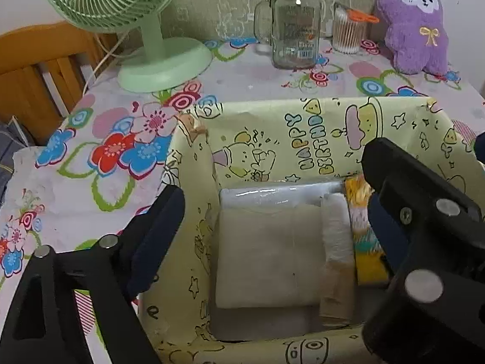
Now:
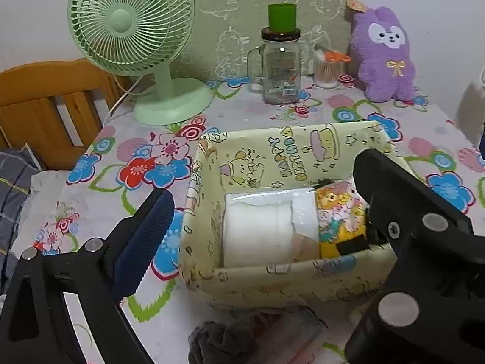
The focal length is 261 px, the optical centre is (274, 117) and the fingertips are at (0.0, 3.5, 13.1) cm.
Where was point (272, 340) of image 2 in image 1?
out of view
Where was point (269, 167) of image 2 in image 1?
[284, 156]
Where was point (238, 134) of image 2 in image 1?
[239, 107]
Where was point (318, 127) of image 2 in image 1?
[355, 101]
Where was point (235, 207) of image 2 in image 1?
[233, 207]
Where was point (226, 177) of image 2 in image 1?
[221, 167]
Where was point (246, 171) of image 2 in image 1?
[249, 160]
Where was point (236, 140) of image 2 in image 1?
[237, 116]
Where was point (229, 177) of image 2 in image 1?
[225, 167]
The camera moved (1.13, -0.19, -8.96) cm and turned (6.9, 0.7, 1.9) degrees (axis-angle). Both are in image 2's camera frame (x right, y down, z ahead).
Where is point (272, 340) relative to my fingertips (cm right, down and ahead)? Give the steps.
Same point in image 1: out of view, so can't triangulate
Estimated depth ~ 15.2 cm
Right of the camera ~ -0.1 cm
Down from the camera ~ 17.8 cm
Offset = (right, down, depth) - fingertips = (-0.1, 17.8, 15.2) - (0.0, 3.5, 13.1) = (-0.1, 14.3, 2.1) cm
Between the fingers? no
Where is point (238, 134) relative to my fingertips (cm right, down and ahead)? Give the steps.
Same point in image 1: (239, 107)
Lens distortion: small
With the camera's turn undone = (239, 107) rotated by (-6.9, -0.7, -1.9) degrees = (236, 140)
Shift in y = 140 - 134 = 6 px, too small to triangulate
Estimated depth ~ 26.1 cm
Right of the camera = (x - centre x) * depth / focal length = (238 - 274) * 26.1 / 261 = -3.6 cm
Down from the camera = (y - centre y) * depth / focal length = (134 - 117) * 26.1 / 261 = 1.7 cm
Offset = (right, down, depth) - fingertips = (-3.6, 1.7, 26.1) - (0.0, 3.5, 13.1) = (-3.6, -1.8, 13.0) cm
Between the fingers? no
